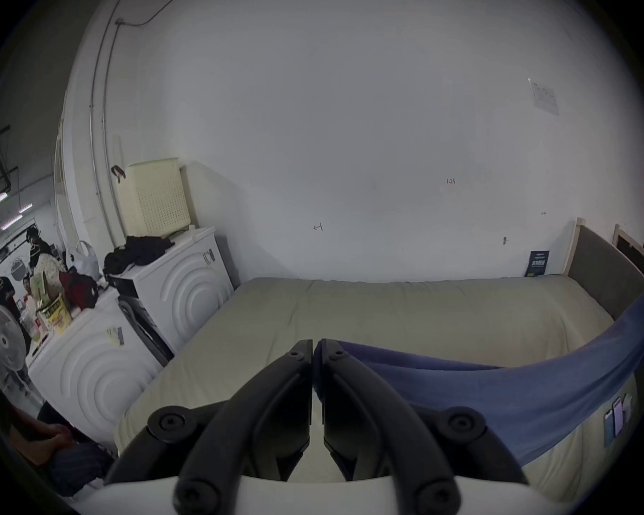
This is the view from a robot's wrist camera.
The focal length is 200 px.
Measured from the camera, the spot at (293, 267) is 1150 mm away.
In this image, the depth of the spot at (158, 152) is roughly 1047 mm.
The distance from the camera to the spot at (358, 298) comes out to 861 mm.
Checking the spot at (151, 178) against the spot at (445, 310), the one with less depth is the spot at (445, 310).
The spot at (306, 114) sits 761 mm from the camera.
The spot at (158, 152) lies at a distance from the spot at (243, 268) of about 1155 mm.
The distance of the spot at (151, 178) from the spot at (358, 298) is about 1273 mm.
